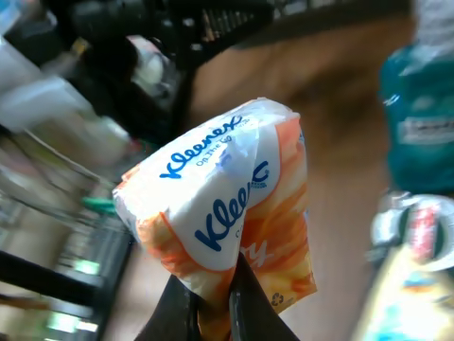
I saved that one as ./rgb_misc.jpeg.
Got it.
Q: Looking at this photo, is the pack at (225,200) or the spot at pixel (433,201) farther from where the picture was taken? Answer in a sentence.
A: The spot at pixel (433,201) is further.
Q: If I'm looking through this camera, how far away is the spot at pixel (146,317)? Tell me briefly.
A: 315 mm.
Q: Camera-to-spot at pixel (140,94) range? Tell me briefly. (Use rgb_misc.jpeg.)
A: 411 mm.
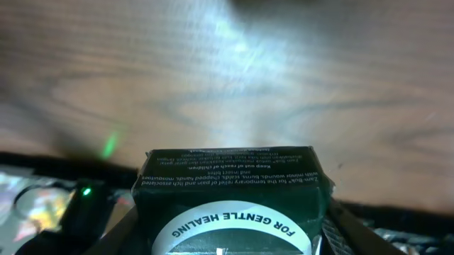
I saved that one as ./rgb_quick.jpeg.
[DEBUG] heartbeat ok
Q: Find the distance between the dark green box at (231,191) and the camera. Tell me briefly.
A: Looks like 63 mm.
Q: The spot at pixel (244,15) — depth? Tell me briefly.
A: Roughly 118 mm from the viewpoint.
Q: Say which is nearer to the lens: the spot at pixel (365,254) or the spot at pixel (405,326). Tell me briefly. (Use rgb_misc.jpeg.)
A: Should be the spot at pixel (405,326).
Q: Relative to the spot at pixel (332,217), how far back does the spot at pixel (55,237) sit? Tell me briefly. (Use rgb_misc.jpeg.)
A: Around 123 mm deeper.
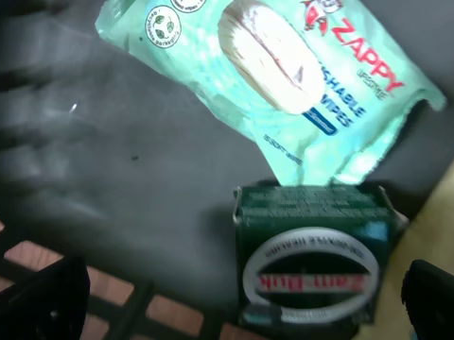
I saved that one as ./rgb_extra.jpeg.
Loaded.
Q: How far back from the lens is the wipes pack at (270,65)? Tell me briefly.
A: About 111 mm.
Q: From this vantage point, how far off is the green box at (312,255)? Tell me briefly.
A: Maybe 116 mm.
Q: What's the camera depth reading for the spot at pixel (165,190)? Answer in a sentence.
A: The spot at pixel (165,190) sits about 154 mm away.
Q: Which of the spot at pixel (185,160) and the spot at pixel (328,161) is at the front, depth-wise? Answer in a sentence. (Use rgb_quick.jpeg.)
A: The spot at pixel (185,160) is in front.
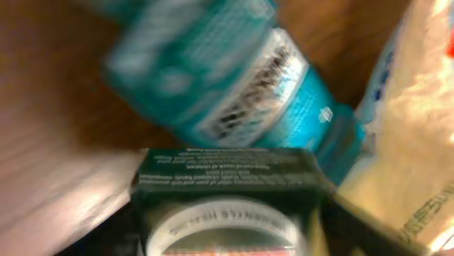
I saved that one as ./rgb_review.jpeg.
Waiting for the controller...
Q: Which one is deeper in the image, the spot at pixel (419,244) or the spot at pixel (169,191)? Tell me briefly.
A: The spot at pixel (419,244), I'd say.
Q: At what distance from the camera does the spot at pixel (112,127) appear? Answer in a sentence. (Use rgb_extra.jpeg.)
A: That's 152 mm.
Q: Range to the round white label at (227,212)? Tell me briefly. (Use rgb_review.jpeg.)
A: About 79 mm.
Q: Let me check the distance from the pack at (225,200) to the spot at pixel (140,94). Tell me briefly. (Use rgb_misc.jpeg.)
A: Just about 375 mm.
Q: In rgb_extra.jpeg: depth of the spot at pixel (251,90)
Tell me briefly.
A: 113 mm from the camera.
